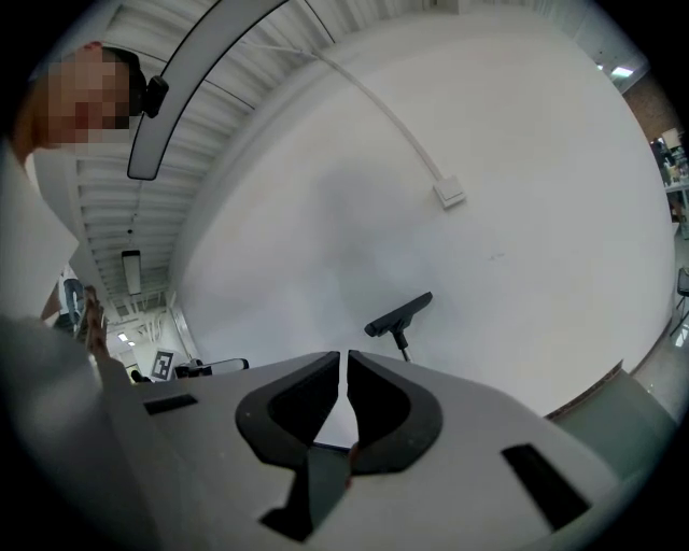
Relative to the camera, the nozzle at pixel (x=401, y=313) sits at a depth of 459 millimeters.
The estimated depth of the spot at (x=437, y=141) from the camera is 461 millimeters.
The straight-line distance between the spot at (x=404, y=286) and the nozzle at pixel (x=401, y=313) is 165 millimeters.
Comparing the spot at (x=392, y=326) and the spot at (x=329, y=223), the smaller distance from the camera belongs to the spot at (x=392, y=326).
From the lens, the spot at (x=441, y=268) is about 533 millimeters away.
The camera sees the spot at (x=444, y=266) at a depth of 529 millimeters.
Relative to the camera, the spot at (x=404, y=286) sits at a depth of 596 millimeters.
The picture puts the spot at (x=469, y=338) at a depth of 510 millimeters.
